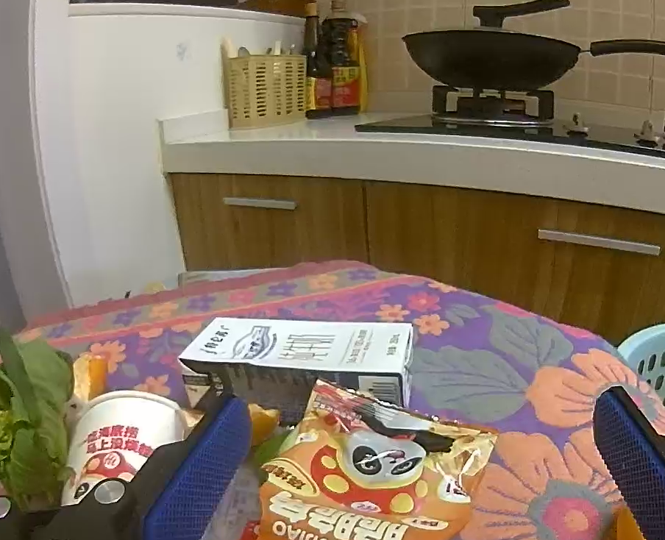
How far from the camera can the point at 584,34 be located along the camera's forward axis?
0.795 meters

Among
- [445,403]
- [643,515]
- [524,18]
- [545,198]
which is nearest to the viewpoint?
[643,515]

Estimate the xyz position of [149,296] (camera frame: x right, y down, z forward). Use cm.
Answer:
(-18.5, 2.5, 42.8)

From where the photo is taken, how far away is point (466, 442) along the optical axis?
172 millimetres

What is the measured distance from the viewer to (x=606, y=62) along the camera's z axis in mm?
793

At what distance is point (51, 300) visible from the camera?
26.59 inches

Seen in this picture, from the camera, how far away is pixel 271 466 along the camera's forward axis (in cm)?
16.3

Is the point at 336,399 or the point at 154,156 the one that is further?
the point at 154,156

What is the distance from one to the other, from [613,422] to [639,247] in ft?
1.386

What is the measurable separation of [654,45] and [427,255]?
1.694 feet

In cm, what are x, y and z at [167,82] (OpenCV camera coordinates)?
(-30.8, -32.7, 72.2)

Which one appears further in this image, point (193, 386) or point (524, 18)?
point (524, 18)

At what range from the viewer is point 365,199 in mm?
584

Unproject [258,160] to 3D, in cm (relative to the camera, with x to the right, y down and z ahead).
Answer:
(-11.2, -15.8, 64.5)

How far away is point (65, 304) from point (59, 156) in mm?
226

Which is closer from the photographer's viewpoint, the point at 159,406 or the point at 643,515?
the point at 643,515

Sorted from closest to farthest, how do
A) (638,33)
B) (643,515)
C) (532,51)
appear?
(643,515)
(532,51)
(638,33)

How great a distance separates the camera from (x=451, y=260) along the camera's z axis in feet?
1.817

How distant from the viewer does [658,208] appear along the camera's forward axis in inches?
15.00

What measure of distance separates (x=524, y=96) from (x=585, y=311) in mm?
433

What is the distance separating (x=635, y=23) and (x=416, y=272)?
0.778 meters

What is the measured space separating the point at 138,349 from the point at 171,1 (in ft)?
3.573

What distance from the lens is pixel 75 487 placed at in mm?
146
